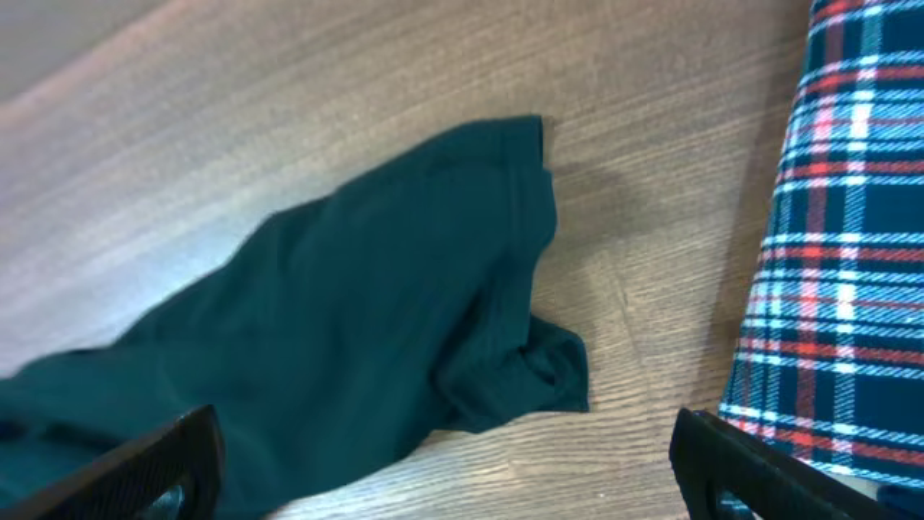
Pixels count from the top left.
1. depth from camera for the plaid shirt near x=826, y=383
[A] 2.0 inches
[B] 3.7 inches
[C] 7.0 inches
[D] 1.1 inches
C
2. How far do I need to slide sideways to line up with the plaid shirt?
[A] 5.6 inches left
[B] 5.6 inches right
B
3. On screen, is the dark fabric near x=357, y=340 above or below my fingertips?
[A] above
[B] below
A
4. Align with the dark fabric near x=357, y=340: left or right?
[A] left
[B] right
A
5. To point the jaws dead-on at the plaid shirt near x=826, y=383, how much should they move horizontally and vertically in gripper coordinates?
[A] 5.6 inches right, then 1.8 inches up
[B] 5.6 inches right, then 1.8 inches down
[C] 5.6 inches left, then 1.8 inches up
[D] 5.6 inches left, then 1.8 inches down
B
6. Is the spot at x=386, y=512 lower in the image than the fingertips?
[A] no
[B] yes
B
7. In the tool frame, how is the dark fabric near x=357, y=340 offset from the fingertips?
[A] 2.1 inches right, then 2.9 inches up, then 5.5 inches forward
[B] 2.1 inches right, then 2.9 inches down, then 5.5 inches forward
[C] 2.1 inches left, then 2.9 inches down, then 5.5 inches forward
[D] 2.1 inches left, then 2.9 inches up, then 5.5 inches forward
C
